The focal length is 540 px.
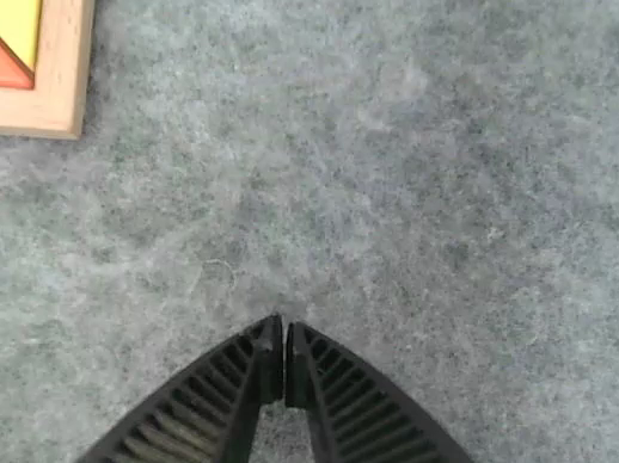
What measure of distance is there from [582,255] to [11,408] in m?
0.148

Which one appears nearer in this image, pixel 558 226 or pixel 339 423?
pixel 339 423

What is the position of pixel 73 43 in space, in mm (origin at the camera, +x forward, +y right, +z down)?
(131, -56, -45)

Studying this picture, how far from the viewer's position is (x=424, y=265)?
0.461ft

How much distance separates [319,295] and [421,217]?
0.034m

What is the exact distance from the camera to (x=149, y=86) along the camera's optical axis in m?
0.139

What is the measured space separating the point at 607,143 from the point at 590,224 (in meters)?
0.023

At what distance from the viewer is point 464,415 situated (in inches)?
5.40

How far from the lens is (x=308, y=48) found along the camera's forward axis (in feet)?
0.473

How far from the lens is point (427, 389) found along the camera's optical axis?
0.449 ft

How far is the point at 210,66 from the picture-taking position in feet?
0.463

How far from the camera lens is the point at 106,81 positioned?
0.451ft

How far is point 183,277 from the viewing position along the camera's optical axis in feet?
0.438

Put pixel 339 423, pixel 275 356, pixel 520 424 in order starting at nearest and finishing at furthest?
pixel 339 423, pixel 275 356, pixel 520 424

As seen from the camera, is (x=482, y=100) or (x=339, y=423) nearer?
(x=339, y=423)

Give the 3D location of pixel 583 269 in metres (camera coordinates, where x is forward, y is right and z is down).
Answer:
(0.145, 0.073, 0.010)

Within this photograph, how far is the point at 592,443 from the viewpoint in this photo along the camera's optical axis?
0.458 ft

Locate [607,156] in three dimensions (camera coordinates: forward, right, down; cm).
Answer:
(14.9, 8.1, -2.0)

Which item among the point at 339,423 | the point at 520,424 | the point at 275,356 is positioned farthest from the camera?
the point at 520,424

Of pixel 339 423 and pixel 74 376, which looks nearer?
pixel 339 423

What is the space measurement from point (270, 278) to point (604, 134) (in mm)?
99

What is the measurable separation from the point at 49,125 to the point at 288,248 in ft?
0.209
